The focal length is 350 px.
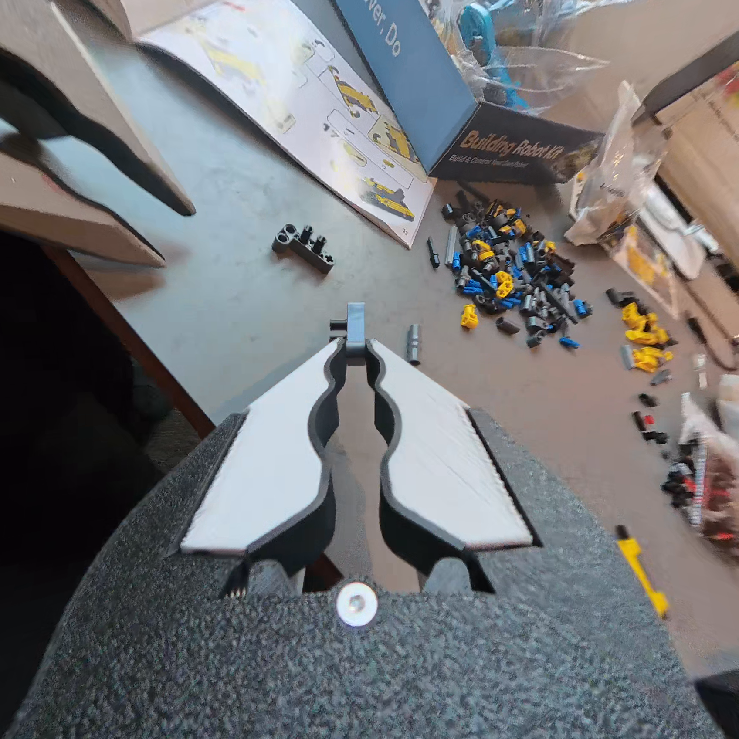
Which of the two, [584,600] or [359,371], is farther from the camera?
[359,371]

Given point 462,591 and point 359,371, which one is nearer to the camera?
point 462,591

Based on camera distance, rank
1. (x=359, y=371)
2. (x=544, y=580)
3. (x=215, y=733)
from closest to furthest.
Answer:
(x=215, y=733) → (x=544, y=580) → (x=359, y=371)

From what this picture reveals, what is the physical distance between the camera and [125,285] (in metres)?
0.139

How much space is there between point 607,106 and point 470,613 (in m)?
0.502

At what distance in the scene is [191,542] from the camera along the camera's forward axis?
0.062 metres

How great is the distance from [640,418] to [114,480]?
41.7 cm

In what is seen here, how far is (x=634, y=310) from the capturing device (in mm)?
359

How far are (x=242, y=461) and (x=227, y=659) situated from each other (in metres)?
0.040

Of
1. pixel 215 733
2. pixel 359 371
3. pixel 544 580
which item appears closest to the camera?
pixel 215 733

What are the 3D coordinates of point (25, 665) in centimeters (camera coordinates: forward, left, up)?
(14.9, 15.5, -13.3)

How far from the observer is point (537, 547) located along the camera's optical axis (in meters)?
0.064

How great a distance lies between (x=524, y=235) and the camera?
1.032ft

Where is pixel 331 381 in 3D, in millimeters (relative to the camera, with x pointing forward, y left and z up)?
(109, 12, -4)

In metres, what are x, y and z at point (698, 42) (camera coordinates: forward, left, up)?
(0.347, -0.305, 0.305)

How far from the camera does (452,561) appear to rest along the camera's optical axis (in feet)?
0.197

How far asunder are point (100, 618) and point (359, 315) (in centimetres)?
12.7

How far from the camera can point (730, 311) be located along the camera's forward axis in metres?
0.553

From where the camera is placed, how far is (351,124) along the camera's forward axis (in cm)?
25.1

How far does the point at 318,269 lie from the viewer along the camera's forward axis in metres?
0.191

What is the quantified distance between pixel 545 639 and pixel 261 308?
6.07 inches

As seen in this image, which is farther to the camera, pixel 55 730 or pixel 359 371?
pixel 359 371

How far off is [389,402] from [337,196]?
0.558 feet
